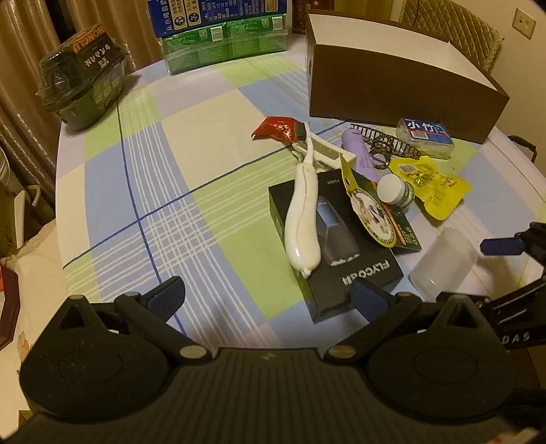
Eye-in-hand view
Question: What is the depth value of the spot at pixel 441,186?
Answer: 253 mm

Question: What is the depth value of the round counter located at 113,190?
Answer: 298 mm

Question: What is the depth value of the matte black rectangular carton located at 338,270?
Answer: 189 mm

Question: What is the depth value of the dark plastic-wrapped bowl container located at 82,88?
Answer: 305 mm

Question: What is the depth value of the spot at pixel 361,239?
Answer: 202 mm

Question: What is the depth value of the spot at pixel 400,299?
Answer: 90 mm

